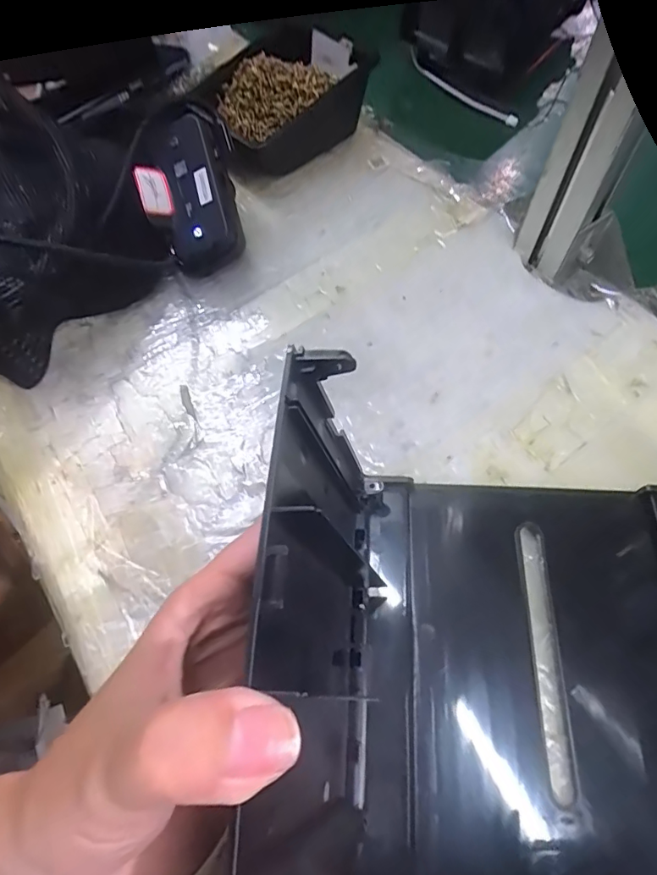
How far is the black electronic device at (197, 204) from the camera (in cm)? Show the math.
Opposite edges: (161, 120), (218, 269)
Real size ≈ 11.6 cm
Size in pixels = sqrt((218 - 161)^2 + (269 - 120)^2) = 160 px
Focal length ≈ 490 px
Distance = focal length * real size / size in pixels = 490 * 11.6 / 160 = 35.5 cm
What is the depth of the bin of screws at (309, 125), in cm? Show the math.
Opposite edges: (229, 140), (378, 55)
Real size ≈ 14.6 cm
Size in pixels = sqrt((378 - 229)^2 + (140 - 55)^2) = 172 px
Distance = focal length * real size / size in pixels = 490 * 14.6 / 172 = 41.6 cm
